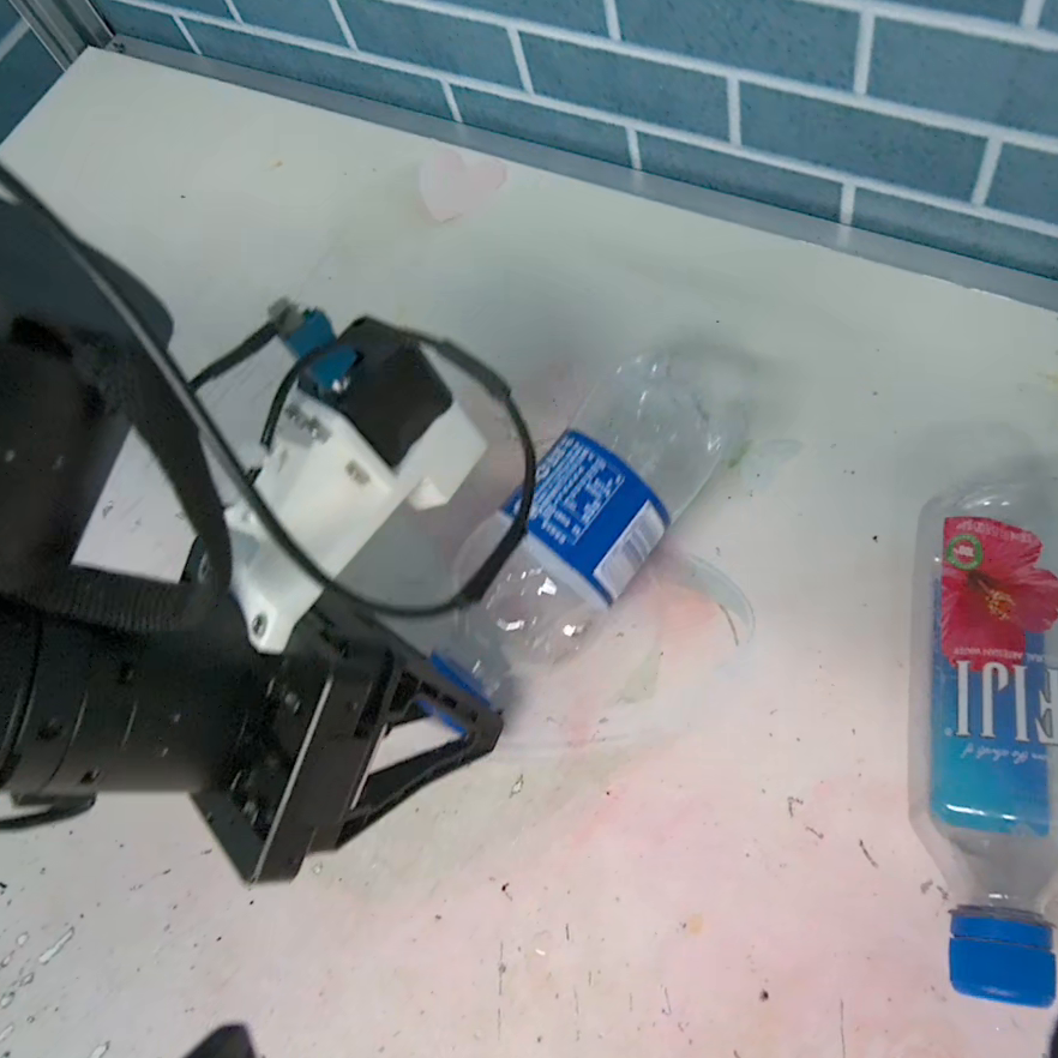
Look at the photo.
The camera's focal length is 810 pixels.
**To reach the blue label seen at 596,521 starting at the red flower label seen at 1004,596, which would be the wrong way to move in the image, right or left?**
right

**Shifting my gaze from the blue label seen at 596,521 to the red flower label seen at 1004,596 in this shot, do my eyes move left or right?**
right

